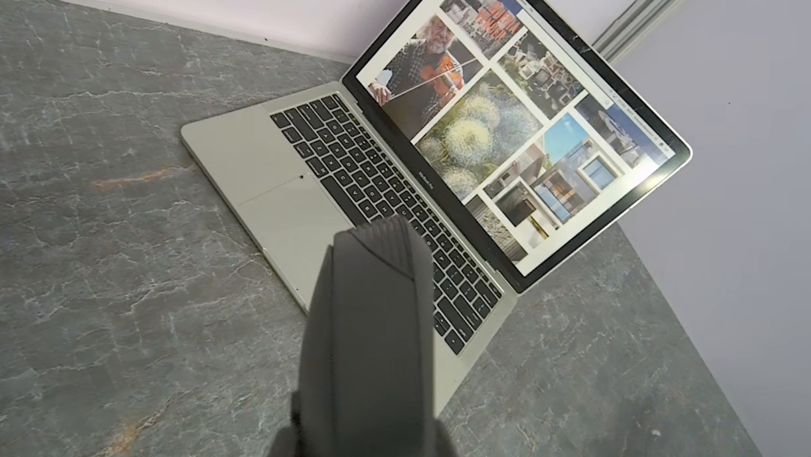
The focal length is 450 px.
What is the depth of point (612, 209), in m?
0.441
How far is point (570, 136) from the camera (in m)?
0.449
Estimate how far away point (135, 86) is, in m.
0.399
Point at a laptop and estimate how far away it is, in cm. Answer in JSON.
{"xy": [478, 130], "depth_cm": 48.0}
